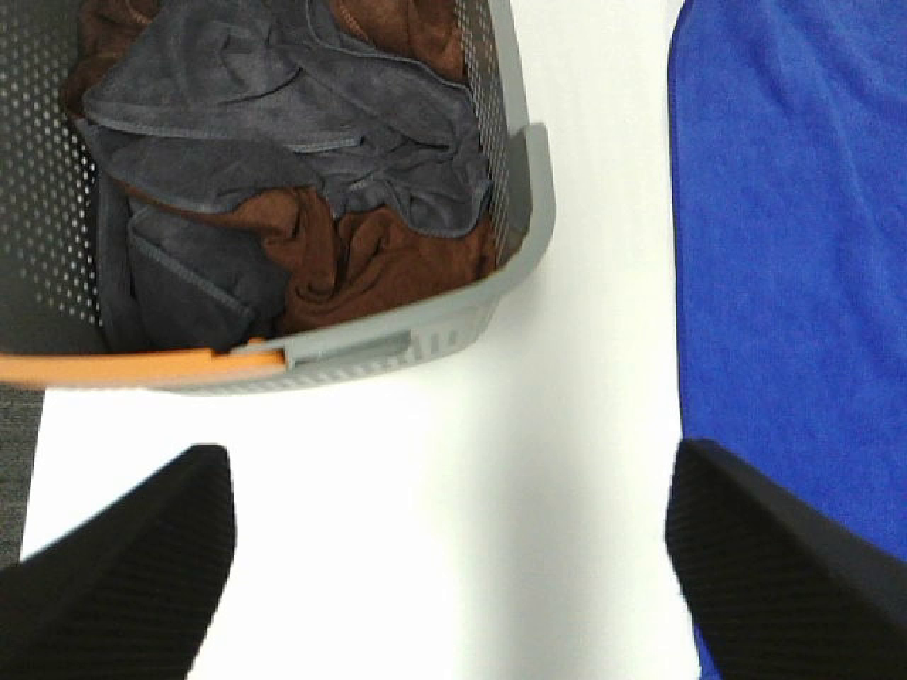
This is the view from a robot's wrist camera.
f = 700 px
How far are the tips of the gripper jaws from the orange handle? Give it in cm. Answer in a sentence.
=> Distance is 18.7 centimetres.
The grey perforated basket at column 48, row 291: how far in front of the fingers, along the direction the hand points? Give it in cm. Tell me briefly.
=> Roughly 23.6 centimetres ahead of the tips.
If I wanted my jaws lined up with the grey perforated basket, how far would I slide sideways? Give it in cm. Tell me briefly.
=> Should be 19.8 centimetres left.
